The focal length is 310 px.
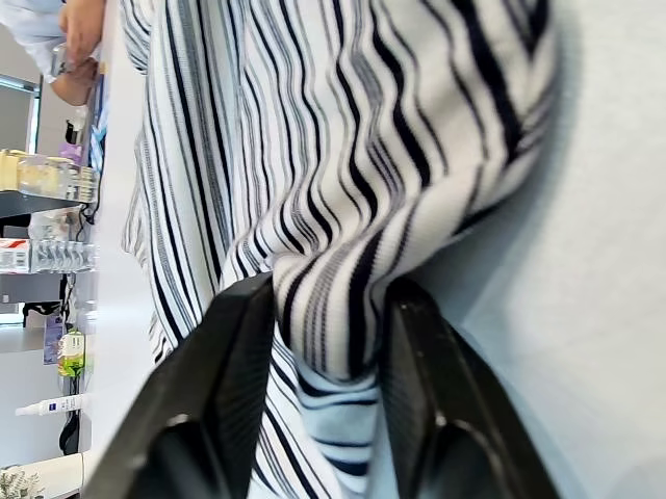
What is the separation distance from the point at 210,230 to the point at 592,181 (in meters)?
0.146

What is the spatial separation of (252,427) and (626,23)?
0.117 m

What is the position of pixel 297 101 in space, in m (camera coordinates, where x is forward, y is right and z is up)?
(0.107, -0.013, 0.056)

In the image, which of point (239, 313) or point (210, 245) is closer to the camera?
point (239, 313)

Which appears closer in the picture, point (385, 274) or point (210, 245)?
point (385, 274)

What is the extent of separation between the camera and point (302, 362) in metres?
0.081

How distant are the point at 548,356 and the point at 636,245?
28 millimetres

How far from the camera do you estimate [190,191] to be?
0.507 ft

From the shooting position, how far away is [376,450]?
0.290 feet

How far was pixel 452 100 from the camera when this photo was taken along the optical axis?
67 mm

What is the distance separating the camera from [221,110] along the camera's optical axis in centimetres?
14.8

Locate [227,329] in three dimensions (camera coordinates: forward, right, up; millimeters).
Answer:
(66, -23, -13)

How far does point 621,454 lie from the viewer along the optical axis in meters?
0.062

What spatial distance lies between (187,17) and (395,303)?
16.0 centimetres

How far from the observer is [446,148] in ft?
0.224

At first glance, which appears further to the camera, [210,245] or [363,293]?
[210,245]

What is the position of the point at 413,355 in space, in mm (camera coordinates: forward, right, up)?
(61, 15, -17)

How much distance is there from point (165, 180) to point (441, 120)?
5.55 inches

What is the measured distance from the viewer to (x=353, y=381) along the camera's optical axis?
0.260 feet

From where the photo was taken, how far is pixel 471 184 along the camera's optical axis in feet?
0.210

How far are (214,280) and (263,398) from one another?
0.093 meters
